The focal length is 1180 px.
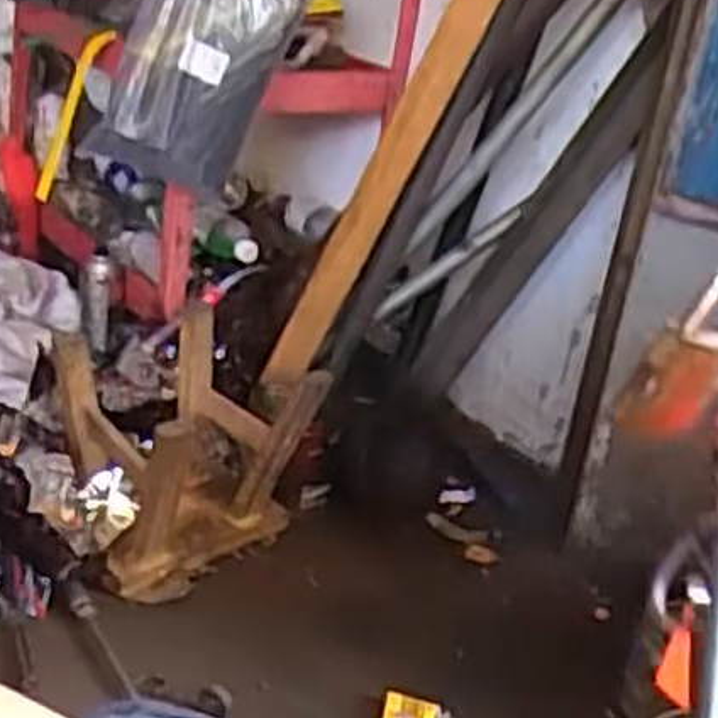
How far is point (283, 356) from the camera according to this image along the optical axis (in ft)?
5.08

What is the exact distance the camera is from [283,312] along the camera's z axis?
1.58m

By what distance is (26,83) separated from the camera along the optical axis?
203.2 cm

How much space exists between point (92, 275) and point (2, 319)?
14.5 cm

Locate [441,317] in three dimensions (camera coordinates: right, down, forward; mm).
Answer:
(103, -55, 1543)

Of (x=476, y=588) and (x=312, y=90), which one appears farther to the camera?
(x=312, y=90)

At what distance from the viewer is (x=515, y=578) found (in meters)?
1.35

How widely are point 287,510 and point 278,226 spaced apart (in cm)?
59.1

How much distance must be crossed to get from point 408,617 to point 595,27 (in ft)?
2.19

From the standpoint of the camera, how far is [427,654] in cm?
121.2

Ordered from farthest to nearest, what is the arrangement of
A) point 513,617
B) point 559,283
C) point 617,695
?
point 559,283
point 513,617
point 617,695

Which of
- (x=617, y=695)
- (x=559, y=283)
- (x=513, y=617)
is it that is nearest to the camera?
(x=617, y=695)

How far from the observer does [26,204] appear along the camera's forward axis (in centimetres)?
189.5

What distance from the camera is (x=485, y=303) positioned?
1.51 metres

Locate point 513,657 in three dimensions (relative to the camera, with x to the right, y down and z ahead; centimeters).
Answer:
(15.4, 30.2, 122.1)

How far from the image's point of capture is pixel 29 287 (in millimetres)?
1681

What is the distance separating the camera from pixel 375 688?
115.6cm

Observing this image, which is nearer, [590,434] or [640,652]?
[640,652]

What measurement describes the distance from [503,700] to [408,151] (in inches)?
24.02

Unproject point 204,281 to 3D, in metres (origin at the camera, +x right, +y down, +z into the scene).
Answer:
(-0.223, -0.111, 1.671)

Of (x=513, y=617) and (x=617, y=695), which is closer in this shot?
(x=617, y=695)

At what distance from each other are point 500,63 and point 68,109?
97.5 centimetres

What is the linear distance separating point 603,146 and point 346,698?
657 mm
